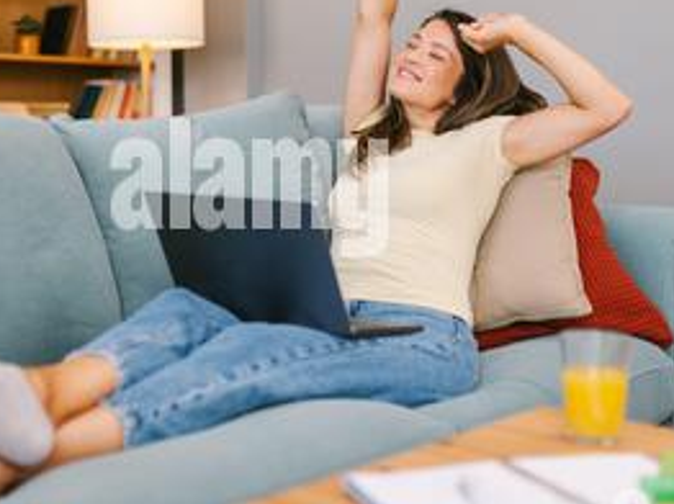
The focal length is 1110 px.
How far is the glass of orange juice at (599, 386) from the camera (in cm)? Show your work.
Edges: (596, 329), (596, 443)
Real size: about 12.3 cm
Size in the image = 443 - 329 = 114 px
Depth = focal length * real size / size in the image = 1110 * 12.3 / 114 = 119.8 cm
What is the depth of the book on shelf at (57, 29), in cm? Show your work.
Edges: (63, 3), (53, 56)
Real size: about 20.6 cm
Size in the image = sqrt((63 - 53)^2 + (56 - 3)^2) = 54 px
Depth = focal length * real size / size in the image = 1110 * 20.6 / 54 = 423.4 cm
